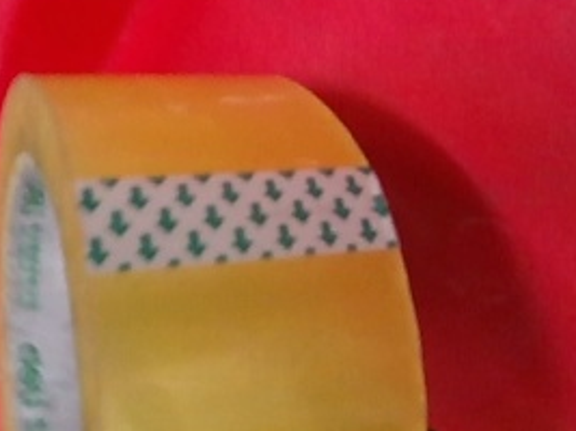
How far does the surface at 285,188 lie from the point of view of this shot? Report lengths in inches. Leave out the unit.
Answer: 5.1
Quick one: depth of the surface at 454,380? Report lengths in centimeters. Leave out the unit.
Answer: 17.6
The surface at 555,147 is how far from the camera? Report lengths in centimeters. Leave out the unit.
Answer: 15.2
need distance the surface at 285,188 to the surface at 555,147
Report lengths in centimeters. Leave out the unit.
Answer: 5.3
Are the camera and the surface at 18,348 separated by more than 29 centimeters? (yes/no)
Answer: No
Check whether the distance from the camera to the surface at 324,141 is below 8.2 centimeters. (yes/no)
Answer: No
